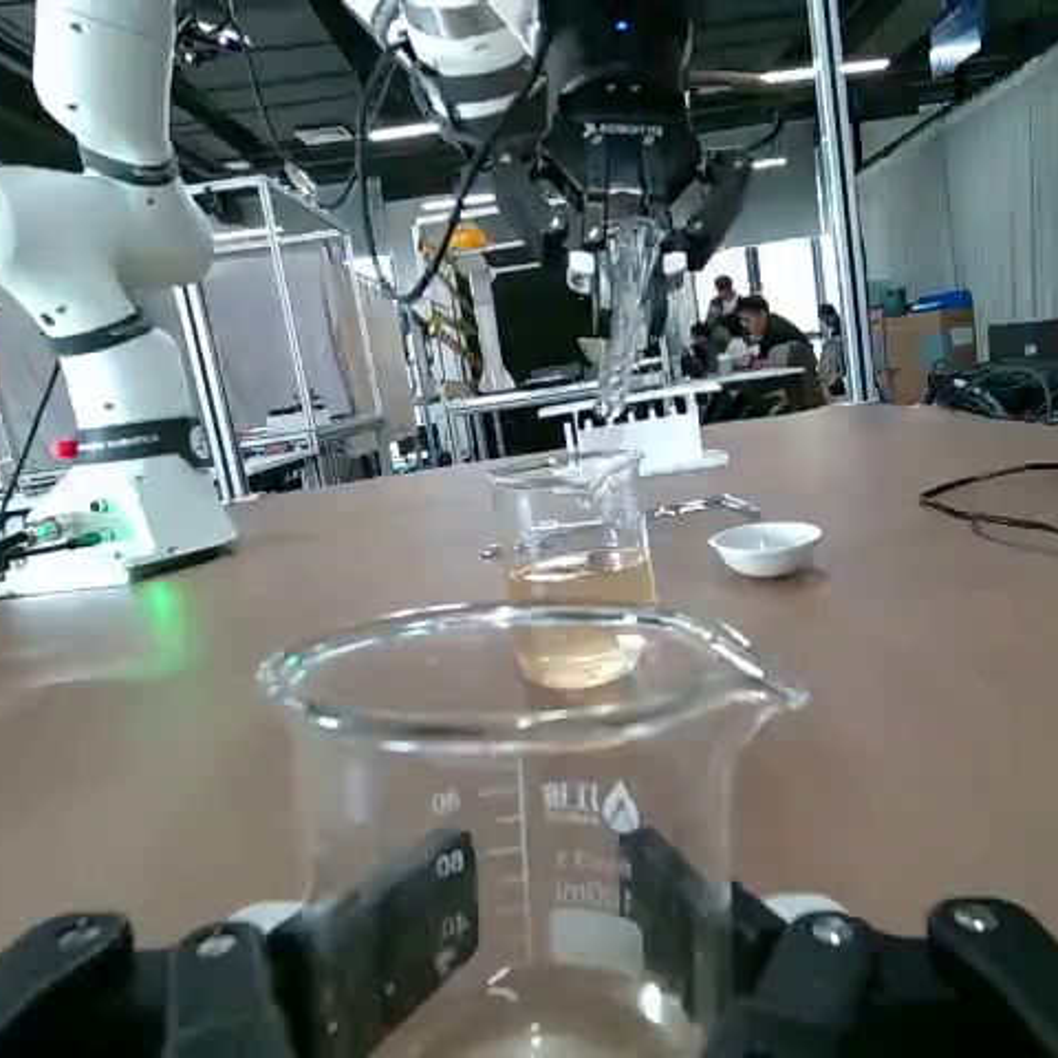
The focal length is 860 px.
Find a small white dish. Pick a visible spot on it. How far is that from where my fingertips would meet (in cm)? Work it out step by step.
Where the fingertips would meet: pixel (558, 831), depth ≈ 15.6 cm
Small white dish: pixel (765, 549), depth ≈ 50.3 cm
Forward = object depth − fingertip depth = 50.3 − 15.6 = 34.7 cm
Right of the fingertips ≈ 10.3 cm
Down from the fingertips ≈ -4.4 cm
Total distance = √(forward² + right² + down²) = √(34.7² + 10.3² + (-4.4)²) = 36.5 cm
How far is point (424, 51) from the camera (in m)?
0.520
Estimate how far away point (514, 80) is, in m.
0.515
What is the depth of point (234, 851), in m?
0.289
